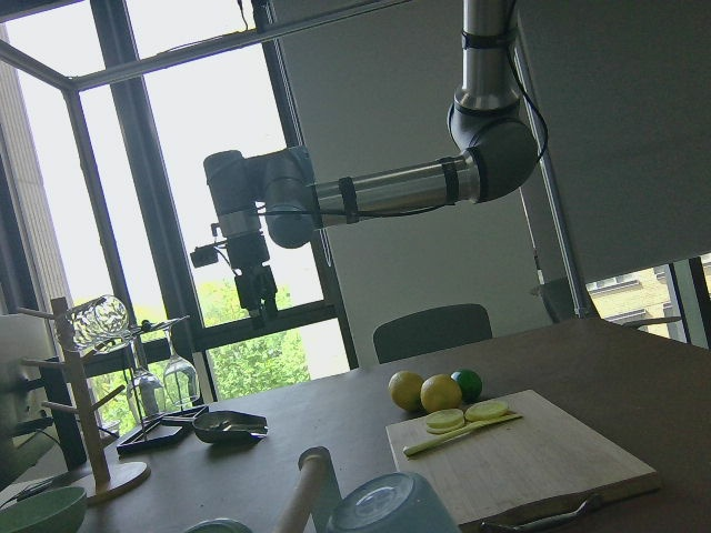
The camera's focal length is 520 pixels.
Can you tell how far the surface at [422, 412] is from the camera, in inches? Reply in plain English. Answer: Roughly 34.4 inches.
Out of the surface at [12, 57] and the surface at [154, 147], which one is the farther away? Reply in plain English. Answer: The surface at [154, 147] sits farther back.
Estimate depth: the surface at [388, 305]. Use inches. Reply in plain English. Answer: Close to 100.5 inches.
